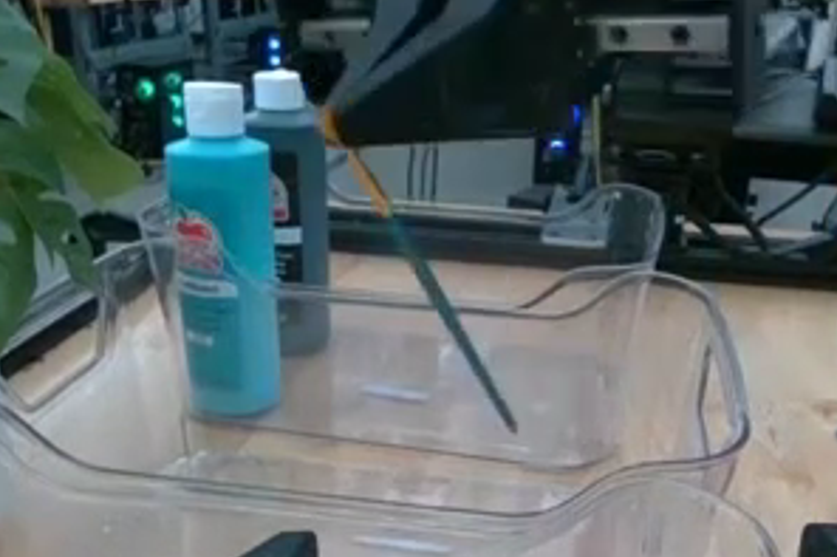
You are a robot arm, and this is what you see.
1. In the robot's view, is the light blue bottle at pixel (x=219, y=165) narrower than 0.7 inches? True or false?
false
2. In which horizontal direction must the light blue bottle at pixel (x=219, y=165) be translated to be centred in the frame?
right
